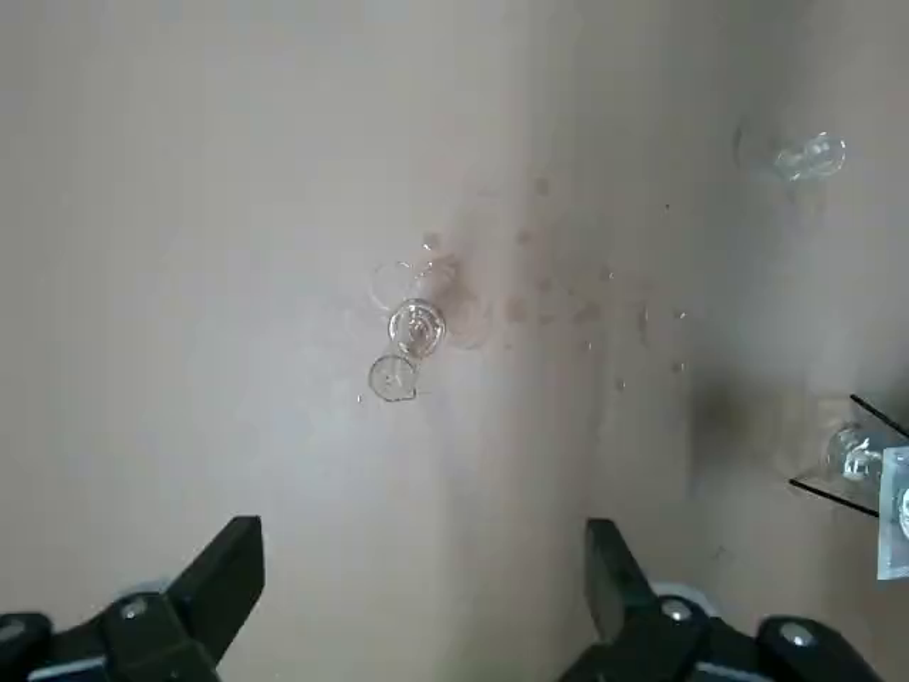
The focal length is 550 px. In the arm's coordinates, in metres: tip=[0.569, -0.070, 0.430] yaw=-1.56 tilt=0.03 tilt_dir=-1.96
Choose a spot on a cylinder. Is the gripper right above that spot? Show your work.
Cylinder: at (408, 327)
Spot straight below the gripper: (443, 339)
Gap right in the image ≈ -0.037 m
Gap up in the image ≈ 0.012 m
Image right, in the arm's axes = (cos(yaw), sin(yaw)) = (cos(-1.56), sin(-1.56)) = (0.011, -1.000)
Image up, in the arm's axes = (-sin(yaw), cos(yaw)) = (1.000, 0.011)
Move = gap right × image right + gap up × image up = -0.037 × (0.011, -1.000) + 0.012 × (1.000, 0.011) = (0.012, 0.037) m
Target = tip + move = (0.569, -0.070) + (0.012, 0.037) = (0.581, -0.033) m
Distance to move = √(0.012² + 0.037²) = 0.039 m
Lined up (within 0.02 m)? 0.039 ≥ 0.02, so no
